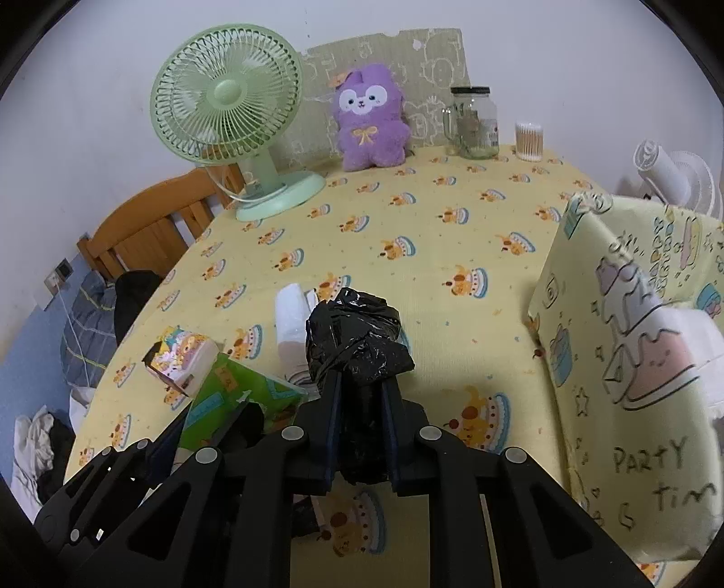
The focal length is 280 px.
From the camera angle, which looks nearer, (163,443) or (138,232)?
(163,443)

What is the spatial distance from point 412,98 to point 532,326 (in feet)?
1.698

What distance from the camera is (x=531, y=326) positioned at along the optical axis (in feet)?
0.546

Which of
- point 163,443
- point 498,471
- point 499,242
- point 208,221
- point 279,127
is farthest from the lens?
point 208,221

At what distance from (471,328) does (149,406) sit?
0.278m

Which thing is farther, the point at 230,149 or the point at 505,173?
the point at 505,173

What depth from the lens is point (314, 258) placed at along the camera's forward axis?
0.932 feet

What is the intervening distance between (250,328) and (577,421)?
241 millimetres

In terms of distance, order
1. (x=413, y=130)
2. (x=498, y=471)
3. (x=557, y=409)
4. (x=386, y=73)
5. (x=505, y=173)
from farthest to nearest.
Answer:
(x=413, y=130)
(x=386, y=73)
(x=505, y=173)
(x=557, y=409)
(x=498, y=471)

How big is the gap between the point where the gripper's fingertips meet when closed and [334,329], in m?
0.031

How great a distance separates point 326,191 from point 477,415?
0.403 meters

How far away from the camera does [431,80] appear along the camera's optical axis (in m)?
0.402

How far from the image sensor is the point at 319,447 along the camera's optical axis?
2.87 inches

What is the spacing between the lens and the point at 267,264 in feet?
0.984

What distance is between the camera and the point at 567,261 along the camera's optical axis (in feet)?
0.339

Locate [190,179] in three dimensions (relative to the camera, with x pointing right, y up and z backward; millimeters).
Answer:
(-436, 337, -566)

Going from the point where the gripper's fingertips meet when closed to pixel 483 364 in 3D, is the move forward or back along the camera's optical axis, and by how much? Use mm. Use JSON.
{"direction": "forward", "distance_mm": 29}

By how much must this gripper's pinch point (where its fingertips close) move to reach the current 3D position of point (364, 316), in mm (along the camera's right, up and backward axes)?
(1, 33, -15)

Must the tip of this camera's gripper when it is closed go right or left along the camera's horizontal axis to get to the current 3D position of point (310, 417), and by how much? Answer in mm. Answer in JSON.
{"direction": "left", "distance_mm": 18}

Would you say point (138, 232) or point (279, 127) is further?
point (138, 232)

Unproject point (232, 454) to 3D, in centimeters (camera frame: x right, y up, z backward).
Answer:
(-3.9, -4.4, -7.0)

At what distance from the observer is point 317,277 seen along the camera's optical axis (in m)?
0.259

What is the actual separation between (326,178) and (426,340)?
16.25 inches

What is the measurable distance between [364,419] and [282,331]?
0.109m

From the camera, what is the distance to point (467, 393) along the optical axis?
0.485ft

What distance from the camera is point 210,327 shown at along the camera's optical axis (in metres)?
0.245

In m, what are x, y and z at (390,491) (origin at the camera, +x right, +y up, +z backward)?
(0.015, -0.092, -0.119)
